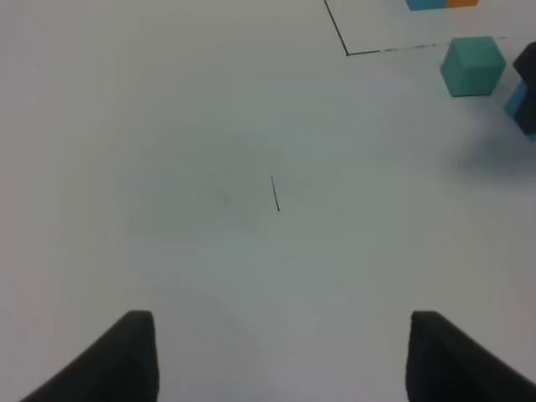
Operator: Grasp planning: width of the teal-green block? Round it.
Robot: about 6 cm
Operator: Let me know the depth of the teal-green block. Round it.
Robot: about 44 cm
